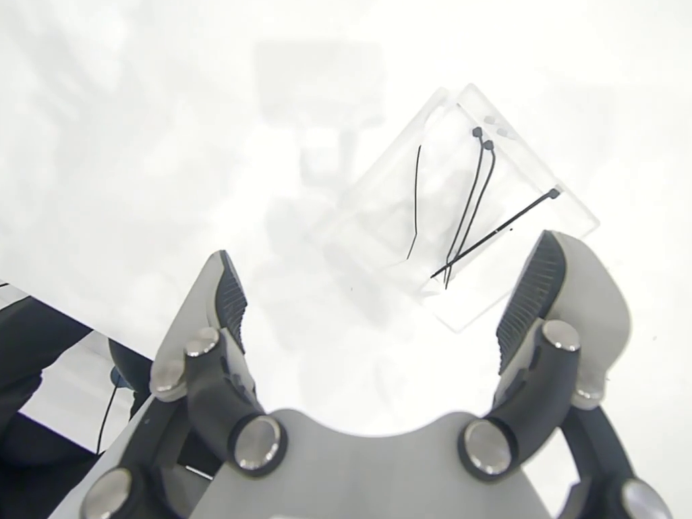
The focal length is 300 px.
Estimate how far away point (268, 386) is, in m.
0.253
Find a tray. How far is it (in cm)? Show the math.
Location: (369, 214)
Opposite edges: (387, 277), (530, 147)
Apparent size = sqrt((530 - 387)**2 + (277 - 147)**2) = 193 px
Physical size ~ 11.8 cm
Distance from the camera = focal length * physical size / apparent size = 300 * 11.8 / 193 = 18.3 cm
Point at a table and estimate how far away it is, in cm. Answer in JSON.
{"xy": [592, 33], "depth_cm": 14.8}
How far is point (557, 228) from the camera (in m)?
0.189
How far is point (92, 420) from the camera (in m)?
1.306
